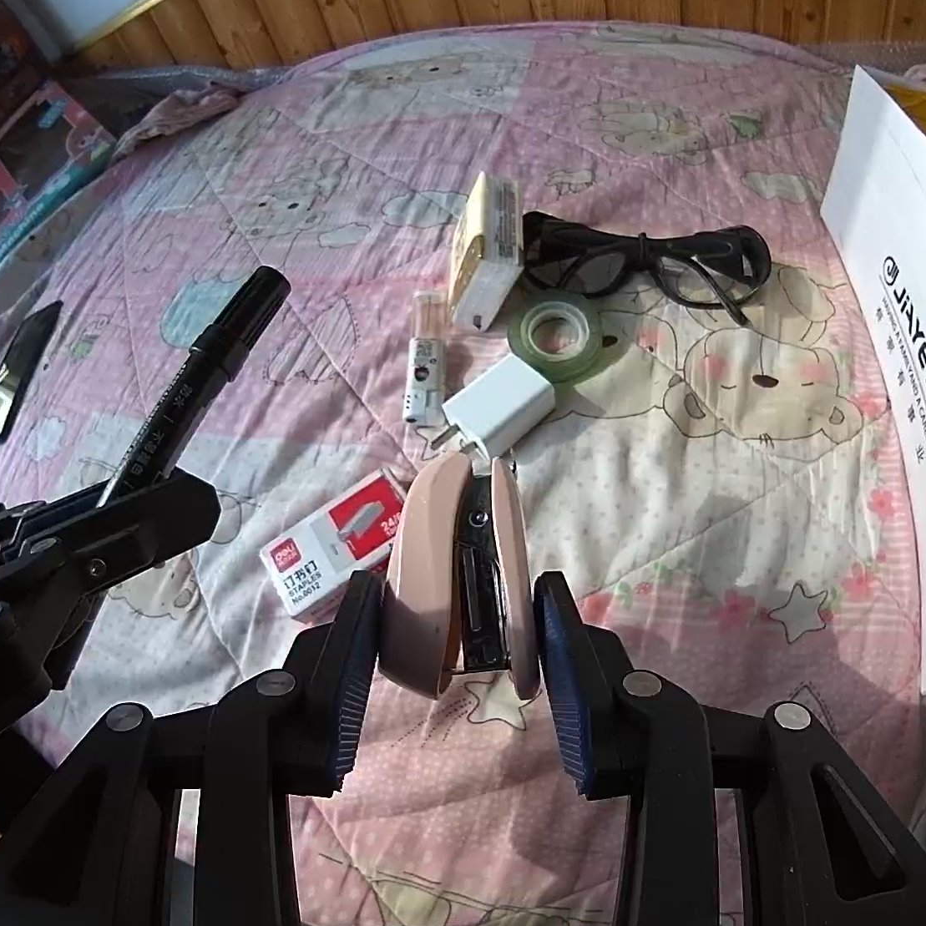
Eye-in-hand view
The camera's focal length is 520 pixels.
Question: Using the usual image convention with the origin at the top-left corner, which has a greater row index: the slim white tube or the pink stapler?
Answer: the pink stapler

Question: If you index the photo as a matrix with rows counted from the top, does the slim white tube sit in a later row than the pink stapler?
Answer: no

